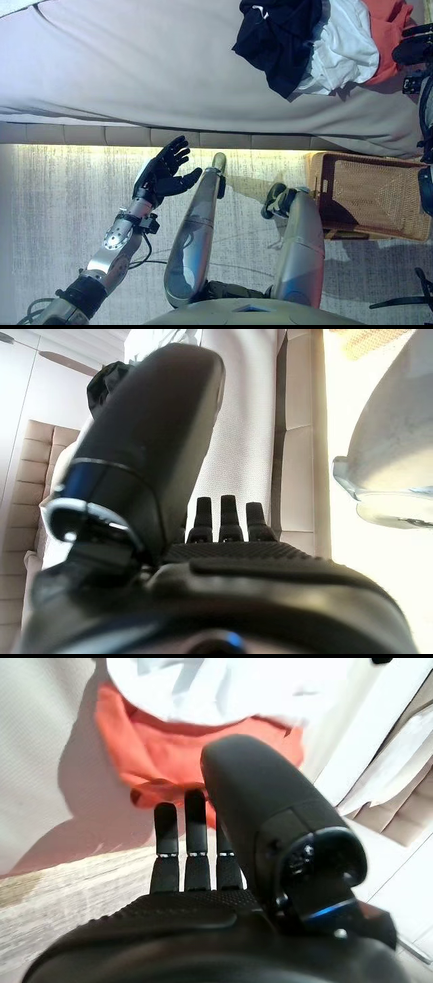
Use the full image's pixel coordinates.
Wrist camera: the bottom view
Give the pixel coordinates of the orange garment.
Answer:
(168, 760)

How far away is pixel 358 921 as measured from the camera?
0.049 meters

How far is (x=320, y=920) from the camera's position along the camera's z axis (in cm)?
4.8
